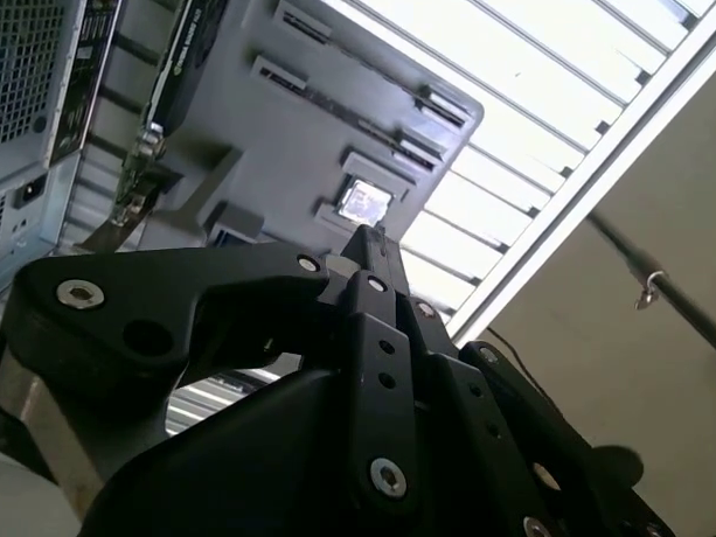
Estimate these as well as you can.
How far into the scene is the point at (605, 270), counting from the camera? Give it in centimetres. Estimated at 136.5 centimetres.
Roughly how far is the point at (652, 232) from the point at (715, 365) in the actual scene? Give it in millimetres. They're about 661 millimetres apart.
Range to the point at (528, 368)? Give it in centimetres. Around 157.6 centimetres.
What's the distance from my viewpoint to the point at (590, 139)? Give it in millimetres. The point at (590, 139) sits about 349 millimetres away.
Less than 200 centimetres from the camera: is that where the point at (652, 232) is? yes
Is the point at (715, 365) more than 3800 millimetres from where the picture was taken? no
